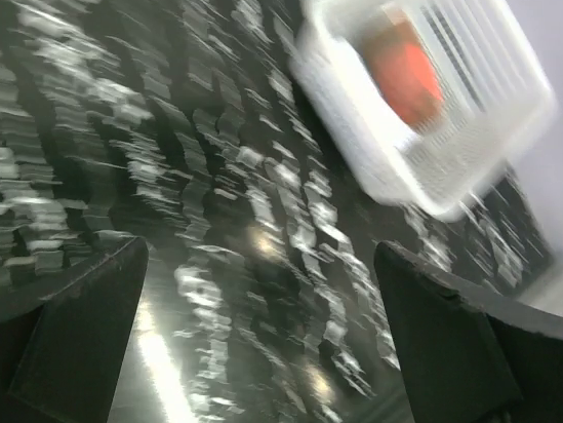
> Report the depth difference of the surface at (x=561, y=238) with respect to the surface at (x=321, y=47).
roughly 28.8 centimeters
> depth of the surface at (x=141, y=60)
roughly 39.6 centimeters
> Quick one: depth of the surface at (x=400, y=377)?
roughly 46.6 centimeters
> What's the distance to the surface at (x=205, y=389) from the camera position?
roughly 35.9 centimeters
